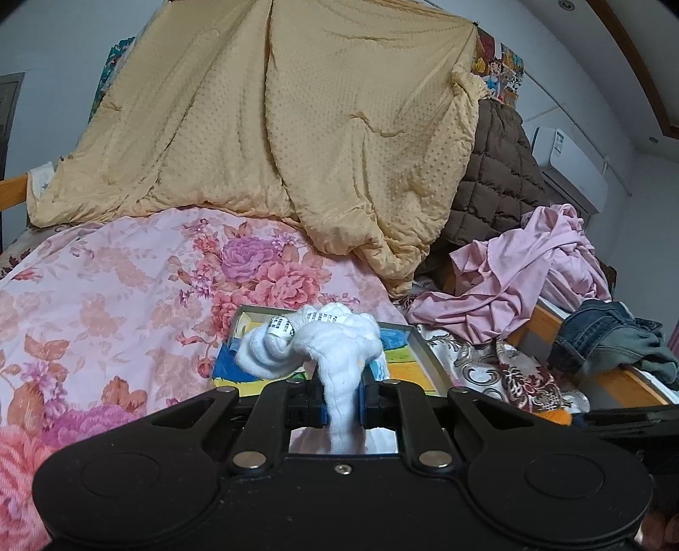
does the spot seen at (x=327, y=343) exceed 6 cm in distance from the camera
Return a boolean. True
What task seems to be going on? The gripper seems to be picking up or moving a soft white fabric item over a bed.
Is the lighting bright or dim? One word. Dim
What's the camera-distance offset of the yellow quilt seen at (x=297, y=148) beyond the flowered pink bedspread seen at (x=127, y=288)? 40.0 cm
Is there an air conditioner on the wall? Yes, there is.
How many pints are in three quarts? There are six pints in three quarts.
